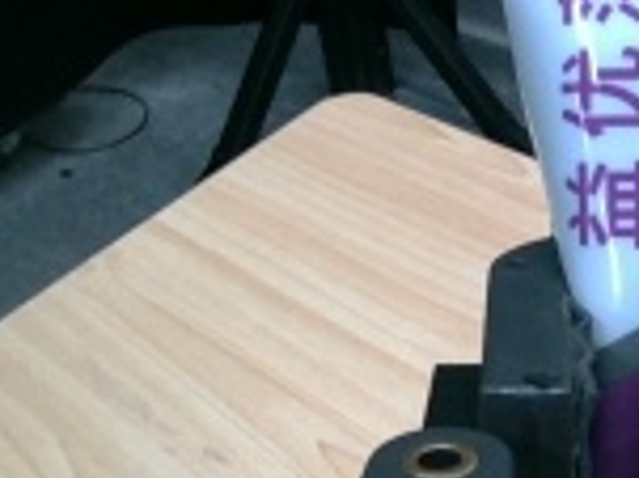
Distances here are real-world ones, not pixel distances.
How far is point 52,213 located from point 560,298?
4.931 feet

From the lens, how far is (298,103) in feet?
5.486

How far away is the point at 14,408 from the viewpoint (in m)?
0.390

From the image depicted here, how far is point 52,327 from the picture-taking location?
16.58 inches

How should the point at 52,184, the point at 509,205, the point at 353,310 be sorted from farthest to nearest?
the point at 52,184, the point at 509,205, the point at 353,310

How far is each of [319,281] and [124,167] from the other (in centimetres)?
122.8

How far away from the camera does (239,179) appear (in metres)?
0.477

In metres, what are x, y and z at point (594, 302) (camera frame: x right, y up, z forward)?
(0.026, -0.006, 0.086)

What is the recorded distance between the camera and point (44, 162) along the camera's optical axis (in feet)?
5.362

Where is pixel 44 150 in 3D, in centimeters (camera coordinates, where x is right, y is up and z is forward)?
(-43.4, 14.5, 166.1)

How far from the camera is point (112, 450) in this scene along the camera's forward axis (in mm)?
363

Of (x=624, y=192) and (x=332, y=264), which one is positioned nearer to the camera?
(x=624, y=192)

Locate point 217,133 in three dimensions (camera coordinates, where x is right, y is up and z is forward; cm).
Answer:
(-15.8, 17.6, 162.0)

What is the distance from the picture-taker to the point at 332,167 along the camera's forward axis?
1.539ft

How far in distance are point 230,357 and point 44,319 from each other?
0.291 ft

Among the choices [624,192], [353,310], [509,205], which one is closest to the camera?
[624,192]

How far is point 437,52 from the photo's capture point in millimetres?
1399

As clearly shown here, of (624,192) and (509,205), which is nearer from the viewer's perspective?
(624,192)

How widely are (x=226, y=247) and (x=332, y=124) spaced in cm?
10.0

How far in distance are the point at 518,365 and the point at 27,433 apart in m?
0.332

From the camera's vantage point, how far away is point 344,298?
0.399m

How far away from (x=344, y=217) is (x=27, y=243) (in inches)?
44.78
